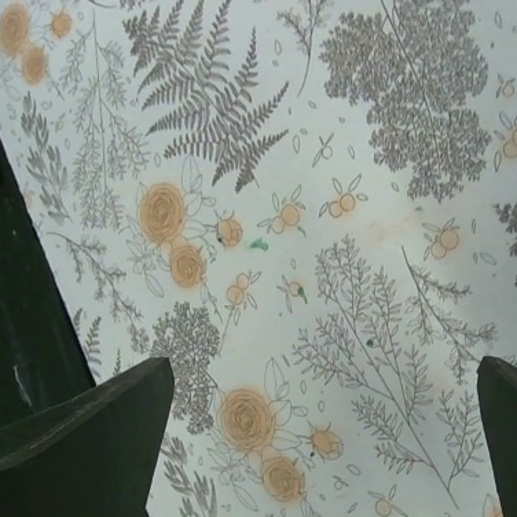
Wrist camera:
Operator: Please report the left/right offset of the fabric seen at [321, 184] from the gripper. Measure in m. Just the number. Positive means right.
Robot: -0.004
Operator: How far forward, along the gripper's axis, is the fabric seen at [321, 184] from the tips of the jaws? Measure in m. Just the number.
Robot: 0.166
